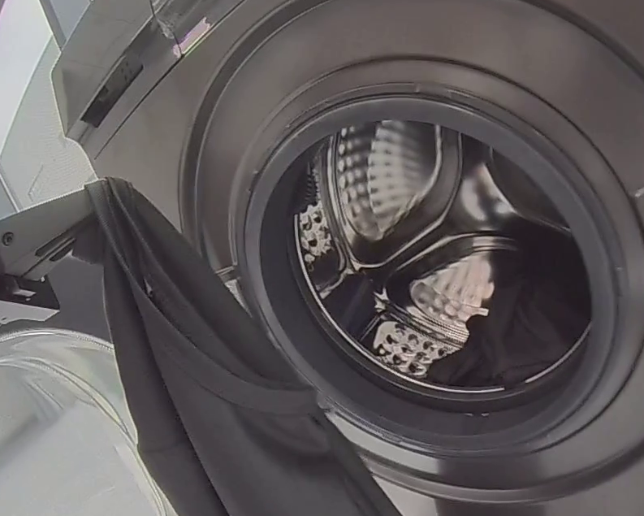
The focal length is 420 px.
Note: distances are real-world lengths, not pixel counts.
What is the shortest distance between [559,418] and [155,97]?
1.431 feet

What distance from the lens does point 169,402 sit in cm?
21.4

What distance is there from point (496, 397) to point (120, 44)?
0.48 m

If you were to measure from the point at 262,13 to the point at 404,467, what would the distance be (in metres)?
0.43

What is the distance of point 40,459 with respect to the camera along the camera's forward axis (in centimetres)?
36.4

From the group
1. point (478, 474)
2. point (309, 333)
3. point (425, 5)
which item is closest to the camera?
point (425, 5)

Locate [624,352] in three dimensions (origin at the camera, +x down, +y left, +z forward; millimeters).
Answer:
(57, -207, 238)

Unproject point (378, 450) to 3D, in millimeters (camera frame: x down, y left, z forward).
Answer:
(206, -58, 421)

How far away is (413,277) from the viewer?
667 mm

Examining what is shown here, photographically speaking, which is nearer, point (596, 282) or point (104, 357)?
point (596, 282)

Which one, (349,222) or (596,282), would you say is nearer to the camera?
(596,282)

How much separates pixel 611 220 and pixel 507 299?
0.22m

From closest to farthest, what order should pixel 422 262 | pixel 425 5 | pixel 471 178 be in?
pixel 425 5 < pixel 471 178 < pixel 422 262

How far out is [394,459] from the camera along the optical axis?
41.1cm

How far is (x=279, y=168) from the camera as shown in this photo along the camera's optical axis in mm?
334

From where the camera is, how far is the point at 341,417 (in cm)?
43.3

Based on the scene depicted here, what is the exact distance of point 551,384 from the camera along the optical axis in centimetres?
33.0

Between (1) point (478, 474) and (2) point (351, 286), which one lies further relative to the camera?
(2) point (351, 286)

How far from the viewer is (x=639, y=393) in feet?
0.79

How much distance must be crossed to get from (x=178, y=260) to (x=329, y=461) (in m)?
0.14

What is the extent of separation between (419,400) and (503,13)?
366 millimetres

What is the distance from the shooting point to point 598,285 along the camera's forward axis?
0.770 feet

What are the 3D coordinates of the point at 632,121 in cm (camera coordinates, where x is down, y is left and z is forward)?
(-8.3, -16.3, 19.3)
